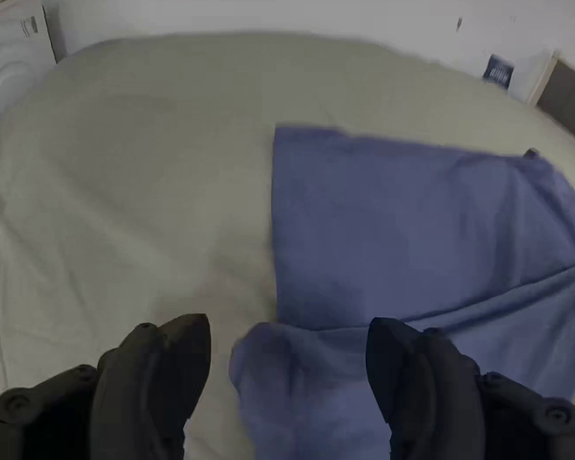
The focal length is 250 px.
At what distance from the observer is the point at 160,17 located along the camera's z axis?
587 millimetres

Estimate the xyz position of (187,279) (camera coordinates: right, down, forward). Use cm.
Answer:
(-6.7, 3.4, 15.9)

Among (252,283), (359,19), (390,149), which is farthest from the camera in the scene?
(359,19)

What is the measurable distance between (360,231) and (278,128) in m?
0.14

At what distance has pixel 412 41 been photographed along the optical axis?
0.67 m

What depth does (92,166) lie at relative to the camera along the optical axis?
0.683 ft

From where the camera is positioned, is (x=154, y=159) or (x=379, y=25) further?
(x=379, y=25)

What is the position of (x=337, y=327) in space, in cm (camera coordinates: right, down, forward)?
(3.1, 6.2, 14.9)

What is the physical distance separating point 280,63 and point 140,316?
46.0cm

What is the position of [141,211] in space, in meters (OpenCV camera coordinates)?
(-0.121, -0.014, 0.184)

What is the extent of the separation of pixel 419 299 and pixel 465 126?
1.207 feet

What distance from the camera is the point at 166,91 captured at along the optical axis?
307 mm

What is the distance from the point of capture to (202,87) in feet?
1.04

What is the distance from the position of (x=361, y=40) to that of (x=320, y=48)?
0.32 m

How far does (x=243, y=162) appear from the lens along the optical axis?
0.736 ft

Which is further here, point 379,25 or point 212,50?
point 379,25

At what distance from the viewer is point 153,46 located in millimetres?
505

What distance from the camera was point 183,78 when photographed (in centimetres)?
33.6

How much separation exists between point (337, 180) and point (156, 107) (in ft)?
0.84

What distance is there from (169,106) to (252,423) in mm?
348

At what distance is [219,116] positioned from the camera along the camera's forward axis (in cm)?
26.9

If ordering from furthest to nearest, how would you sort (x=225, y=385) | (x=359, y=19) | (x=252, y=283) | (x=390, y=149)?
(x=359, y=19)
(x=390, y=149)
(x=252, y=283)
(x=225, y=385)

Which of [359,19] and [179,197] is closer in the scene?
[179,197]
